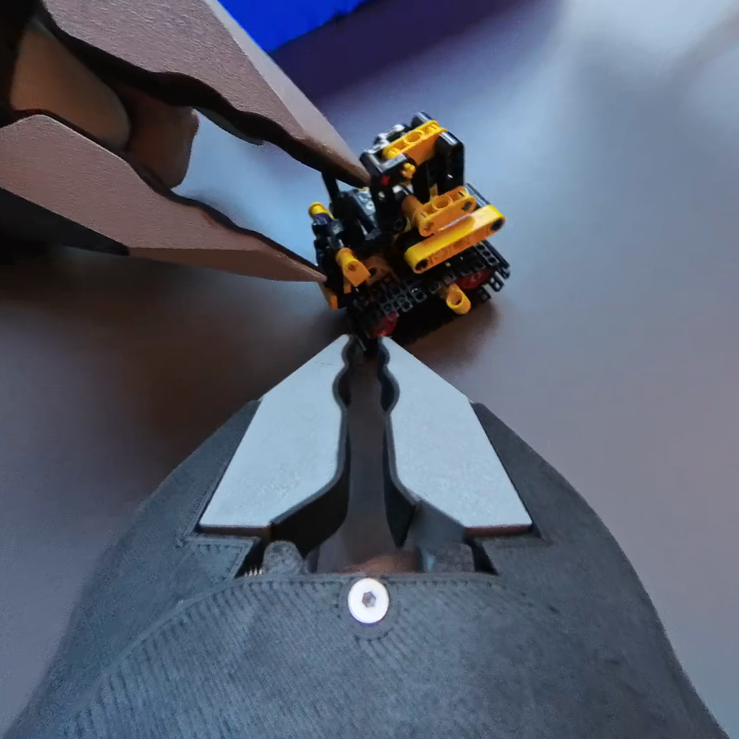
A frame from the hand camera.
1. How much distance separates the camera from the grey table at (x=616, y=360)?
The camera is 14.4 centimeters from the grey table at (x=616, y=360).
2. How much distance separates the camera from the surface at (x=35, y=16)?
The camera is 9.9 centimeters from the surface at (x=35, y=16).
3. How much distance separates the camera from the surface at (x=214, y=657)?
The camera is 4.4 centimeters from the surface at (x=214, y=657).
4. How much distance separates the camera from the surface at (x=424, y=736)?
The camera is 3.8 centimeters from the surface at (x=424, y=736).
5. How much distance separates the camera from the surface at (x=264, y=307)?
The camera is 18.0 centimeters from the surface at (x=264, y=307).
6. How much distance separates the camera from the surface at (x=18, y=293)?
The camera is 21.0 centimeters from the surface at (x=18, y=293).
